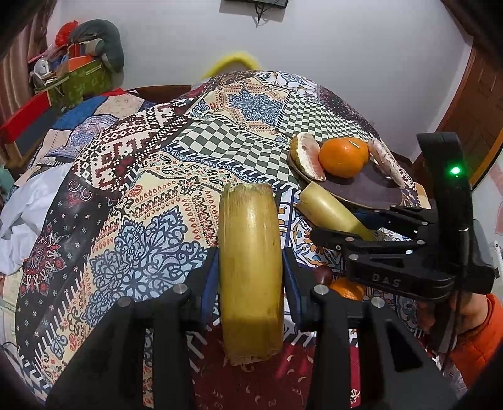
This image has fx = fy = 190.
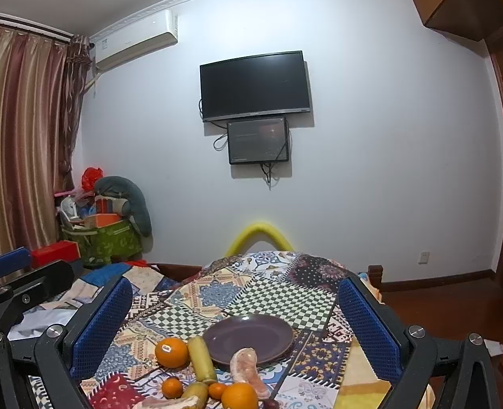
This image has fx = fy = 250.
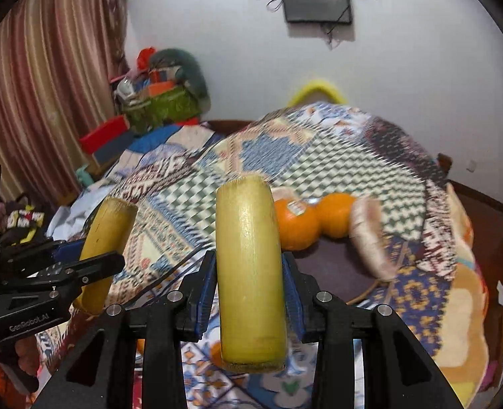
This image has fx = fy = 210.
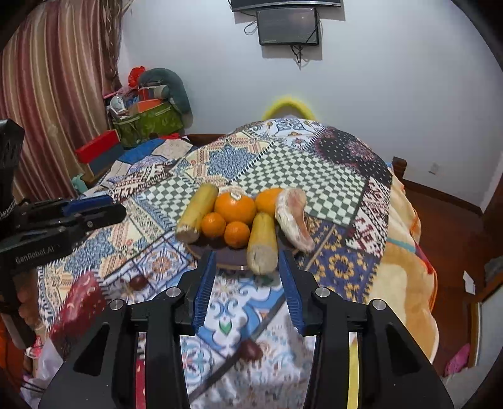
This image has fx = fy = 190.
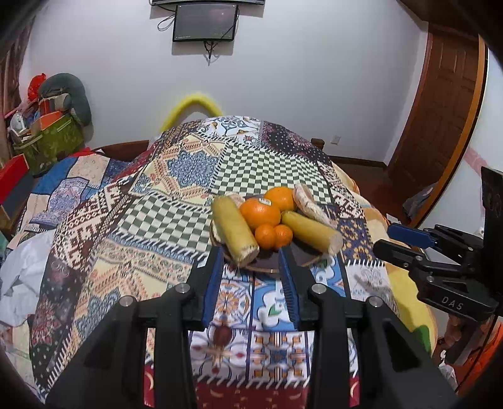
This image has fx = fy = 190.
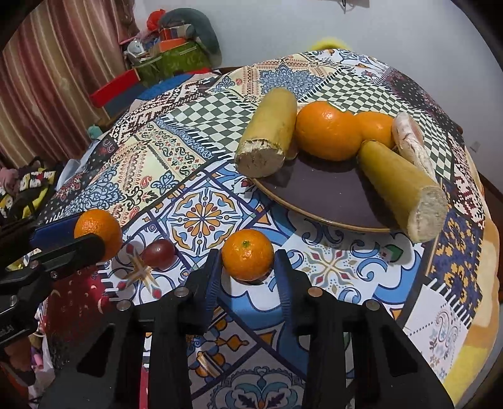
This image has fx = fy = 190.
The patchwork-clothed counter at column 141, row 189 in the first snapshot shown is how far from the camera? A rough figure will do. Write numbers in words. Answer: one hundred sixty-nine millimetres
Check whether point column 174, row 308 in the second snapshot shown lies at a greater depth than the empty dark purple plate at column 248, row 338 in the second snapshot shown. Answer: yes
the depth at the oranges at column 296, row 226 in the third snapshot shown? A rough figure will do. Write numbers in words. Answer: two hundred ten millimetres
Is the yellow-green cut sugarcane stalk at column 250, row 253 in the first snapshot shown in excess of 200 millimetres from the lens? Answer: no
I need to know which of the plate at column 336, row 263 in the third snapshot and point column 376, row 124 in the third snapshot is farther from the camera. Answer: point column 376, row 124 in the third snapshot
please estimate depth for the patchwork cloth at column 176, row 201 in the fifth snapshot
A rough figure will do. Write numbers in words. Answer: three hundred forty-nine millimetres
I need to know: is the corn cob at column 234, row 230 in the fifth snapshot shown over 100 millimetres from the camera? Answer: yes
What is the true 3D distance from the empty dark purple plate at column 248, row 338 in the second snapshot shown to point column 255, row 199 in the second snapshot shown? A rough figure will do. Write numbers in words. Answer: one thousand two hundred forty-three millimetres
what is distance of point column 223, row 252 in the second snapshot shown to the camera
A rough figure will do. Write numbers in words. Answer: one thousand seven hundred eighty-three millimetres
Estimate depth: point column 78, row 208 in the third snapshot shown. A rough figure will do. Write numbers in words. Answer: six hundred fifteen millimetres
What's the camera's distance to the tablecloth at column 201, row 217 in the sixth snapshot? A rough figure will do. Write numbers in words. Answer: one hundred fifty-seven millimetres
